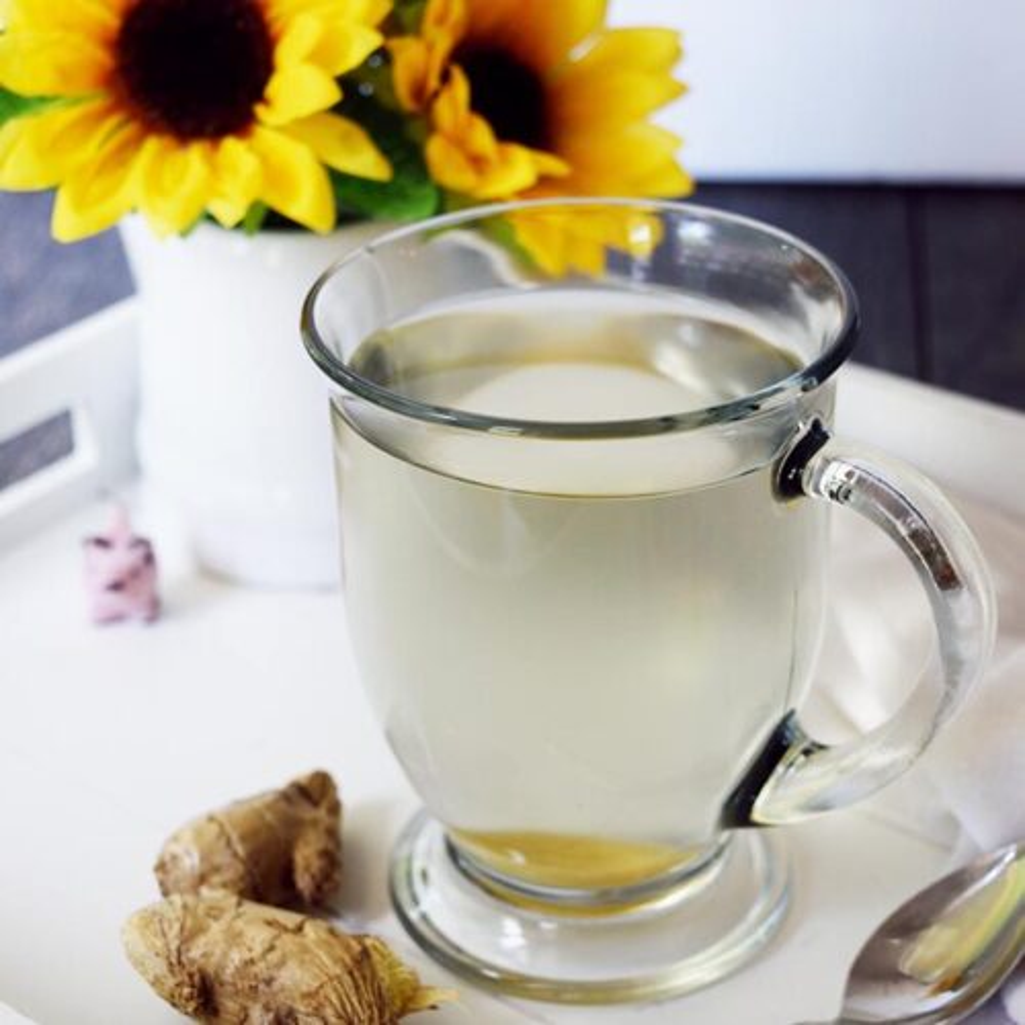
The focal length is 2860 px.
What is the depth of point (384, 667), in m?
0.52
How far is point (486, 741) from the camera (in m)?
0.50
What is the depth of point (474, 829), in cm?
52.5
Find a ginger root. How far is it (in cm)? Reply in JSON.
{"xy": [263, 847], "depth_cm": 53.6}
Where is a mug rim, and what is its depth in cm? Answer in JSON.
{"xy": [589, 427], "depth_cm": 46.0}
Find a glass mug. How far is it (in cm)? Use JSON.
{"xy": [611, 577], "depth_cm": 48.2}
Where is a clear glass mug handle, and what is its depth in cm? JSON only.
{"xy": [954, 613], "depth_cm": 48.3}
